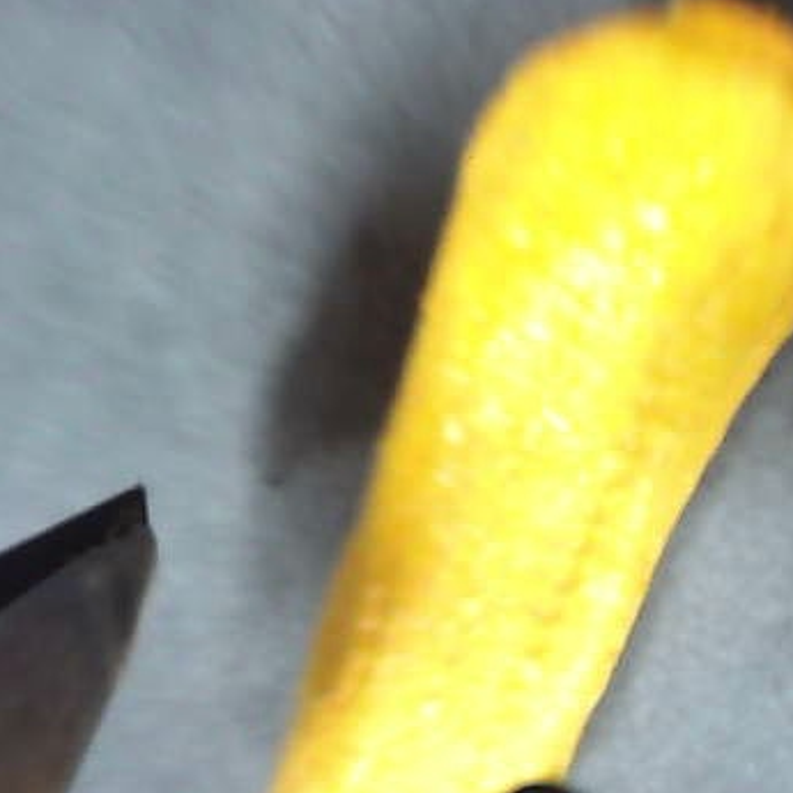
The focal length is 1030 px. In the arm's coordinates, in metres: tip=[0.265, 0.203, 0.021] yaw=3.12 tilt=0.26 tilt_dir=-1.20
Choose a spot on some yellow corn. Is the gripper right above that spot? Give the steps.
Yellow corn: pixel (575, 463)
Going straight down, the gripper lands at: (523, 518)
Error right in the image: about 0.008 m
Error up in the image: about 0.011 m
Image right, in the arm's axes = (cos(yaw), sin(yaw)) = (cos(3.12), sin(3.12)) = (-1.000, 0.022)
Image up, in the arm's axes = (-sin(yaw), cos(yaw)) = (-0.022, -1.000)
Move = error right * image right + error up * image up = 0.008 * (-1.000, 0.022) + 0.011 * (-0.022, -1.000) = (-0.008, -0.011) m
New position = tip + move = (0.265, 0.203) + (-0.008, -0.011) = (0.257, 0.192) m
Distance to move = sqrt((-0.008)^2 + (-0.011)^2) = 0.014 m
Lined up (within 0.02 m)? 0.014 < 0.02, so yes
